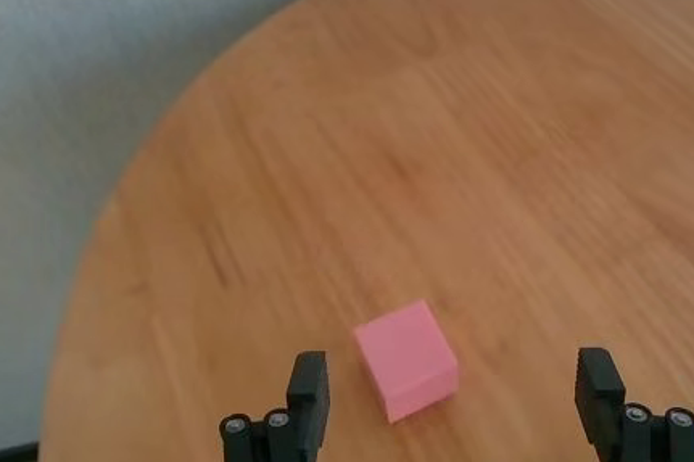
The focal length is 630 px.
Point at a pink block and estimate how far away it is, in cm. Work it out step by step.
Location: (408, 354)
Opposite edges: (390, 312), (428, 404)
Apparent size = sqrt((428 - 390)^2 + (404 - 312)^2) = 100 px
Real size ≈ 4.0 cm
Distance = focal length * real size / apparent size = 630 * 4.0 / 100 = 25.2 cm
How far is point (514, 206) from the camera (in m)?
0.31
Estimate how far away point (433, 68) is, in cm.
37.7
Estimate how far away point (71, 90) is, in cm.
49.4
